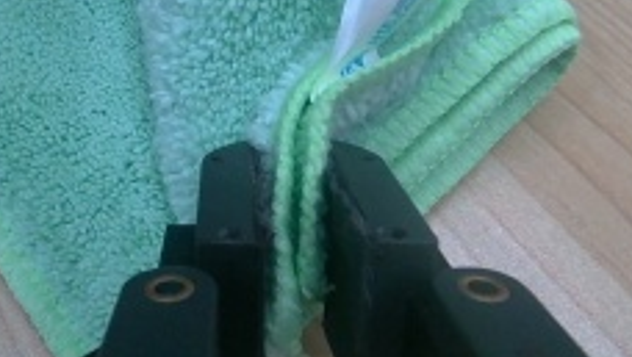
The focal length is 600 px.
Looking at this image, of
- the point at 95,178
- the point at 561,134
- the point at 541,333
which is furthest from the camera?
the point at 561,134

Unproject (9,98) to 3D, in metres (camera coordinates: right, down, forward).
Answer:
(-0.064, -0.017, 0.119)

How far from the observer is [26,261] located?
0.347 feet

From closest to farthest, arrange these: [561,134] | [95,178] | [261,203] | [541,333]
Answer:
[541,333]
[261,203]
[95,178]
[561,134]

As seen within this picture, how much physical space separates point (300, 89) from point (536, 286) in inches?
2.38

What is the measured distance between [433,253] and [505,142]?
0.062 metres

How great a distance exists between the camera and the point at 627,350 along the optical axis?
4.50 inches

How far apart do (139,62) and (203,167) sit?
4.6 cm

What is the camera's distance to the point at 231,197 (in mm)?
81

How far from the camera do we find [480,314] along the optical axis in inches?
2.65

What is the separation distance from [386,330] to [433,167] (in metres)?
0.036

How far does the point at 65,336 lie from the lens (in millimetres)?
97

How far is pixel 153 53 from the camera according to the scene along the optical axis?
107 mm

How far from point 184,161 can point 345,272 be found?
3.7 centimetres

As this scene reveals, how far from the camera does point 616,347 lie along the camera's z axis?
0.114 meters

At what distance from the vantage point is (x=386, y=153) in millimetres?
99

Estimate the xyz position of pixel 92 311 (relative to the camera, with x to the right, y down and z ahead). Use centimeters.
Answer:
(-3.8, 2.3, 9.9)

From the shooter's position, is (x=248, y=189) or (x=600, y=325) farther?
(x=600, y=325)

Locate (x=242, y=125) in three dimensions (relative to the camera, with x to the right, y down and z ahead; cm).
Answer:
(-1.3, -0.9, 10.2)

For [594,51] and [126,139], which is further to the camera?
[594,51]

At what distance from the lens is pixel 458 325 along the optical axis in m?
0.066

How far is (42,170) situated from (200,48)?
4.2 cm

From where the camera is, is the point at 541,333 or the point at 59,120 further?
the point at 59,120
